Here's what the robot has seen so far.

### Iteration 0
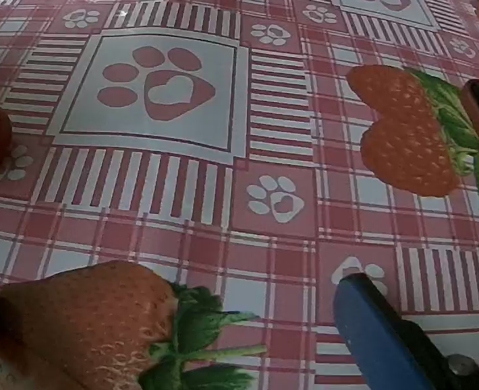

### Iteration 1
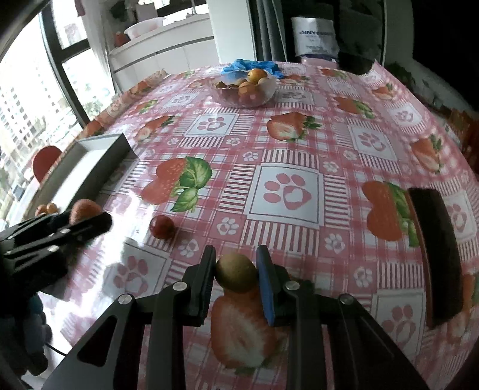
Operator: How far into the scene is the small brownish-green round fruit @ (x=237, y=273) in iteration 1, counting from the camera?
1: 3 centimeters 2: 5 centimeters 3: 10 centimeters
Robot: 3
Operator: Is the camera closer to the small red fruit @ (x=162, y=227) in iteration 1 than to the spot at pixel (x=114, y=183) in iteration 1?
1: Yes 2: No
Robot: 1
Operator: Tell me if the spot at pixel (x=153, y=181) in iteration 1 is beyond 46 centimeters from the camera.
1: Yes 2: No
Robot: 2
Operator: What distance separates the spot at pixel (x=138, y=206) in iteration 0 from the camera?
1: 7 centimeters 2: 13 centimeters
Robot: 2
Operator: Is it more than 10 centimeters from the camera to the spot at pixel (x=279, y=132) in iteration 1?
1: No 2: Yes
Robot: 2
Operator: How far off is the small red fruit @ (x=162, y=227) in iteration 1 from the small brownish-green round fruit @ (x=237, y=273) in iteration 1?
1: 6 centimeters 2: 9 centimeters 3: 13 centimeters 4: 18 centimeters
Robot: 2
